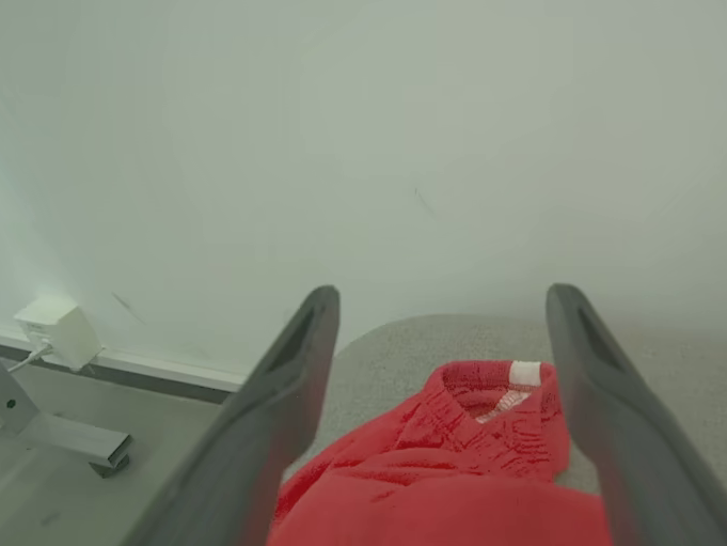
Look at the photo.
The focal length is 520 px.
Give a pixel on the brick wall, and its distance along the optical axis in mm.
I can't see the brick wall here.
Looking at this photo, what's the depth of the spot at x=57, y=479?
788 millimetres
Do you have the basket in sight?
no
At which pixel can you see a pale wall, and how far away, in mm?
x=438, y=94, 409 millimetres
